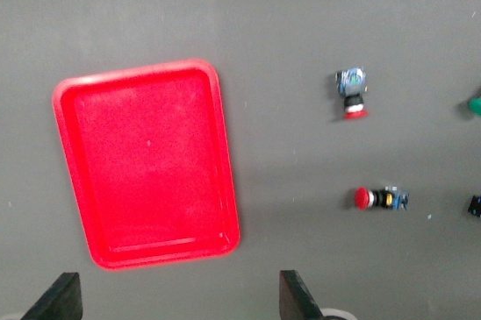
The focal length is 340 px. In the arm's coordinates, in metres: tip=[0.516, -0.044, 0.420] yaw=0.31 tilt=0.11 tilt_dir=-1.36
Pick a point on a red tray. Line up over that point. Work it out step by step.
Red tray: at (142, 130)
Spot straight below the gripper: (199, 152)
Offset right in the image ≈ -0.094 m
Offset up in the image ≈ 0.042 m
Image right, in the arm's axes = (cos(yaw), sin(yaw)) = (cos(0.31), sin(0.31)) = (0.952, 0.305)
Image up, in the arm's axes = (-sin(yaw), cos(yaw)) = (-0.305, 0.952)
Move = offset right · image right + offset up · image up = -0.094 · (0.952, 0.305) + 0.042 · (-0.305, 0.952) = (-0.102, 0.011) m
Goal = tip + move = (0.516, -0.044) + (-0.102, 0.011) = (0.414, -0.033) m
Length of the move = √((-0.102)² + 0.011²) = 0.103 m
Lined up already (within 0.02 m)? 0.103 ≥ 0.02, so no
